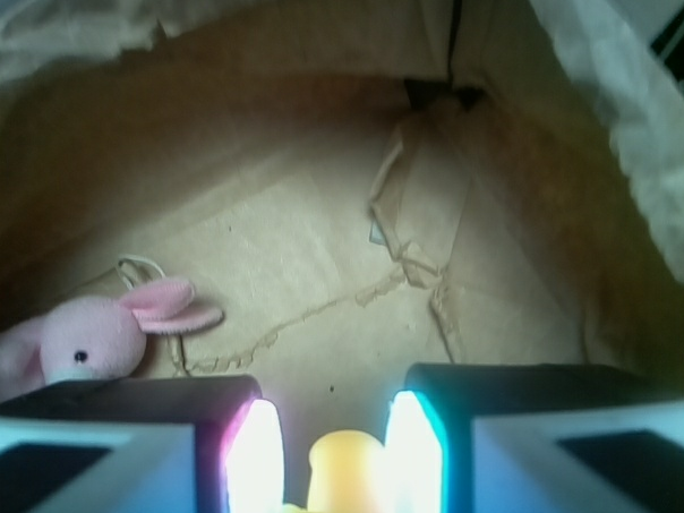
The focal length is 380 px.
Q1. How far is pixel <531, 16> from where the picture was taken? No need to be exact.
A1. 0.08 m

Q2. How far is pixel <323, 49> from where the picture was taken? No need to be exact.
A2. 0.14 m

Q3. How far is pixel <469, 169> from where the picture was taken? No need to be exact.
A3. 0.18 m

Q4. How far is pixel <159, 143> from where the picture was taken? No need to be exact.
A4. 0.16 m

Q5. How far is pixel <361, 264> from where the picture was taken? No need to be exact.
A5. 0.17 m

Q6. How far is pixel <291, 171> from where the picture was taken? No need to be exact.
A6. 0.18 m

